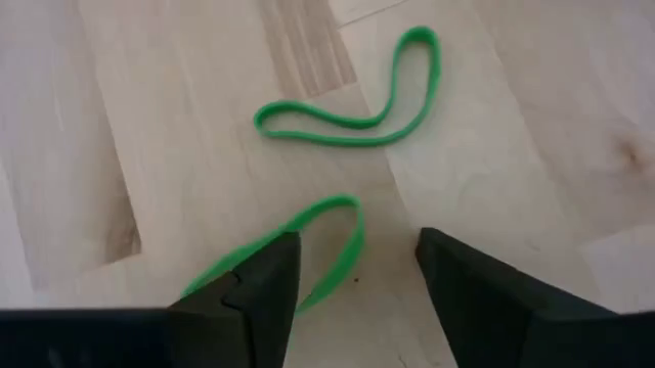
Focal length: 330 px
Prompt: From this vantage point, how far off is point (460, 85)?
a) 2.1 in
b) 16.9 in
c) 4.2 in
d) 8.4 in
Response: c

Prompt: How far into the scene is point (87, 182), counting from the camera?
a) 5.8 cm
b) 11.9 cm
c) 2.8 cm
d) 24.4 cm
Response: b

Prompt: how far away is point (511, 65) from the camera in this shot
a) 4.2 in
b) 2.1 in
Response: a

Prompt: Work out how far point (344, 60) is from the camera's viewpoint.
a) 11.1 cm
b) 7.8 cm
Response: a

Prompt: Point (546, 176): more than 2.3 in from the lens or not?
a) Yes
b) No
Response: a

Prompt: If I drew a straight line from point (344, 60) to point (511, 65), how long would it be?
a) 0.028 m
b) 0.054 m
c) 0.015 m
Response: b

